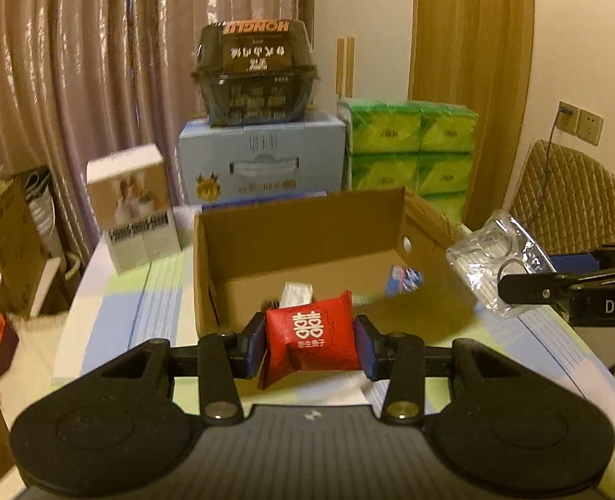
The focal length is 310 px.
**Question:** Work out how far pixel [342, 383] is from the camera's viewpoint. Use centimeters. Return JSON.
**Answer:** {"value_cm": 34.9}

